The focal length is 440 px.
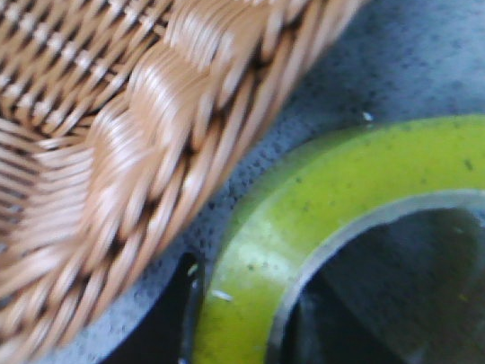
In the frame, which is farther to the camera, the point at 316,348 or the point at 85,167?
the point at 85,167

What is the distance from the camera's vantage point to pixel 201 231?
150 millimetres

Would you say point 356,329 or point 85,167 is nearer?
point 356,329

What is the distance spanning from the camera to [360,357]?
7.2cm

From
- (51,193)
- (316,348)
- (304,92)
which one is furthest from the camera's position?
(304,92)

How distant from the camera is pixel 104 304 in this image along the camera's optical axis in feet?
0.273

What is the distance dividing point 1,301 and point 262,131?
6.4cm

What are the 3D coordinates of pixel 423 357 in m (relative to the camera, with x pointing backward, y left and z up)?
(-0.142, -0.056, -0.055)

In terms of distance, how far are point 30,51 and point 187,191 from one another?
0.090m

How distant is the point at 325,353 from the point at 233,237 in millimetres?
28

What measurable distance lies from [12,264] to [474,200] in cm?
9.7

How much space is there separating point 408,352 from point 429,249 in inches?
1.31

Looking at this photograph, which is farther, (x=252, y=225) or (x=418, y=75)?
(x=418, y=75)

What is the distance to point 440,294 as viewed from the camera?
0.141 m

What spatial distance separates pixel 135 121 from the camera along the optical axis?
10.6cm

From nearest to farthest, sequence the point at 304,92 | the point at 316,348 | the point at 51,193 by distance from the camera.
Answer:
the point at 316,348 → the point at 51,193 → the point at 304,92

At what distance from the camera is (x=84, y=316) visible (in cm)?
8.3

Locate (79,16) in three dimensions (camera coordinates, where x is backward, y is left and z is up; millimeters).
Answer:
(-136, 51, 52)

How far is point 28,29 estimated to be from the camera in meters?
0.135

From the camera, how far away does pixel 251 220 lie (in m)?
0.088

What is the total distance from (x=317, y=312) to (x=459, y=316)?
0.247ft

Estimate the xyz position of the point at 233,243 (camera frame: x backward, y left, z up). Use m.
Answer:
(-0.089, 0.002, -0.012)

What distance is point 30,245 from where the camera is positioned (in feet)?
0.327
